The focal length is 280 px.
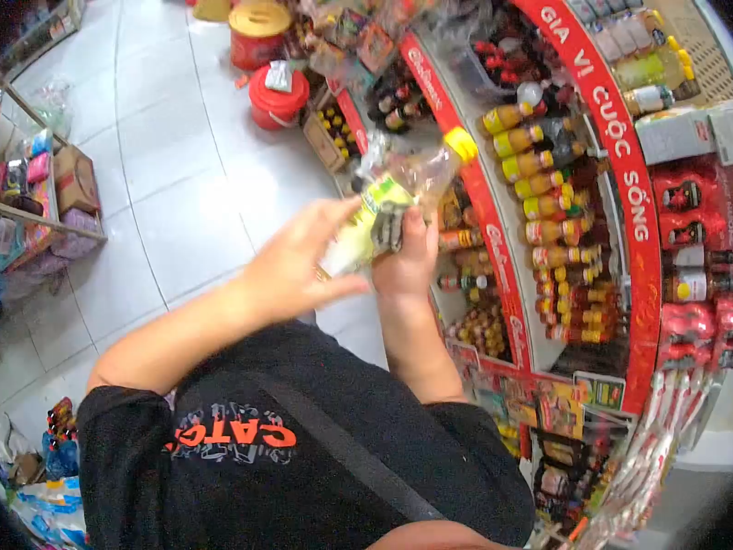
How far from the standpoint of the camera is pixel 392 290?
0.964ft

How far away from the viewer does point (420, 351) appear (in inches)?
12.47

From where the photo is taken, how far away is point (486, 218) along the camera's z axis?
0.652 meters

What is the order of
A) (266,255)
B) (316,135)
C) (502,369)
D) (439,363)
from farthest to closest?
1. (316,135)
2. (502,369)
3. (439,363)
4. (266,255)

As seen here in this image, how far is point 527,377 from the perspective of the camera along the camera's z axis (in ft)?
2.316

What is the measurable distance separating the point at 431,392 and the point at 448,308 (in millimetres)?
712

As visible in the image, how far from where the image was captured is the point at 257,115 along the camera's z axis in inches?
43.38

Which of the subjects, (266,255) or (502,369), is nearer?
(266,255)

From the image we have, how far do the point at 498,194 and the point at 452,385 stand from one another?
47.0 cm

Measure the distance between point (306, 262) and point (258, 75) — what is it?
1.266 m

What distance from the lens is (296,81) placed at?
41.52 inches

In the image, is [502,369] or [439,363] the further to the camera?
[502,369]

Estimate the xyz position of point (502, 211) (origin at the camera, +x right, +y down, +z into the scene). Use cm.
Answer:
(33.0, -15.0, 61.5)

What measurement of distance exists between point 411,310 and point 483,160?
19.22 inches

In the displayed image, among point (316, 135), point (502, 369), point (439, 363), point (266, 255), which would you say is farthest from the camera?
point (316, 135)

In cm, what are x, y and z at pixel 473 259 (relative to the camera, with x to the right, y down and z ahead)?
(40.2, -5.3, 100.2)

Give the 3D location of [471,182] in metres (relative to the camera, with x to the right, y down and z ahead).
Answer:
(0.263, -0.227, 0.638)

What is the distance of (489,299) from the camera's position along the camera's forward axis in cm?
105.5

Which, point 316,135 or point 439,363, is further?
point 316,135

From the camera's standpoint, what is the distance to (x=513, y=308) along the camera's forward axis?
0.686 meters

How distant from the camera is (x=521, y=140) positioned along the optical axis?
527mm

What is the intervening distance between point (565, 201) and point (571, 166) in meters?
0.102

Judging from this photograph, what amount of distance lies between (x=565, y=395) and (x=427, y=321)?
0.635m
